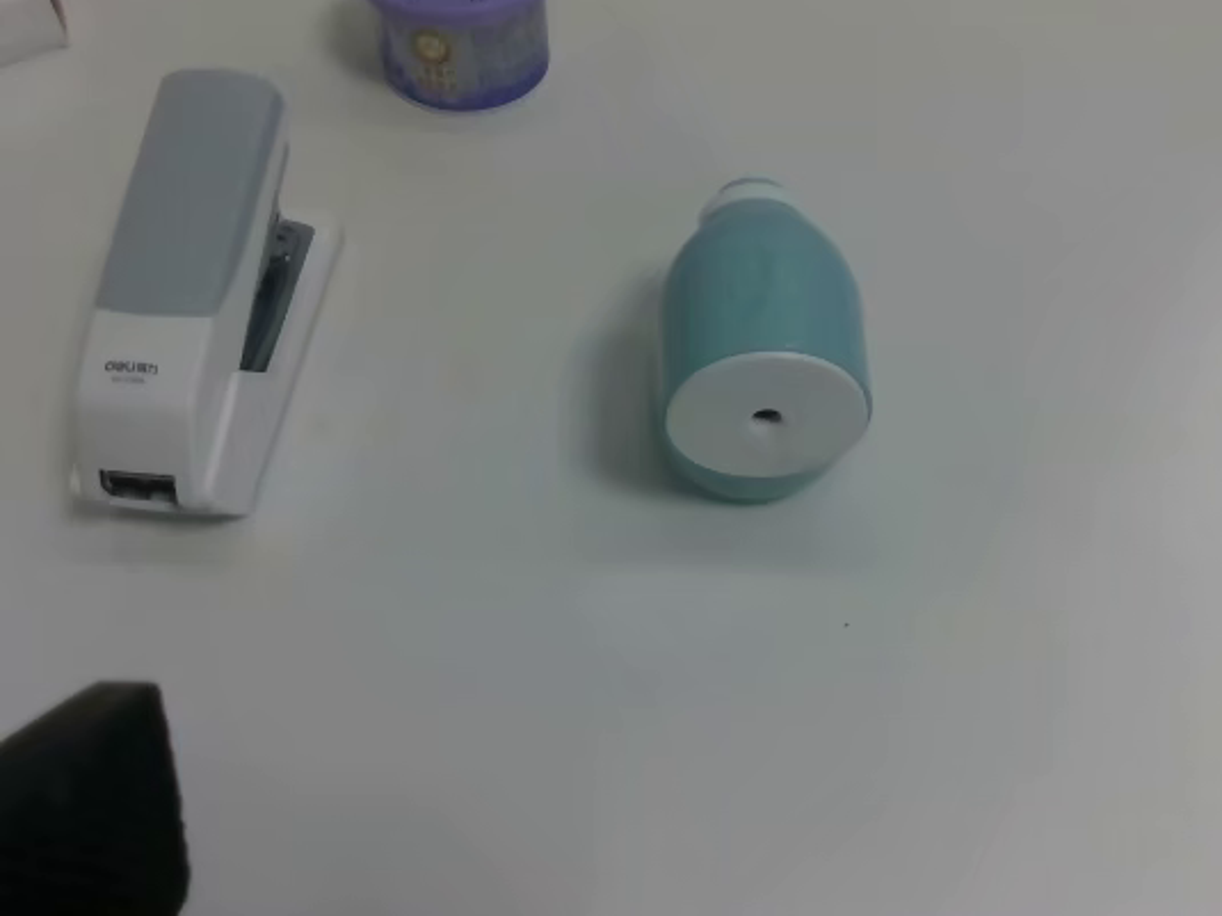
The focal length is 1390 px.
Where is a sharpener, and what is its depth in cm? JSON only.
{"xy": [766, 346], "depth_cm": 37.8}
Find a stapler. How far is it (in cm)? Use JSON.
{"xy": [193, 293], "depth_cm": 41.0}
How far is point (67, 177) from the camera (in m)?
0.521
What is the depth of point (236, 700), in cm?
39.9
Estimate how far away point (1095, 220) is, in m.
0.551
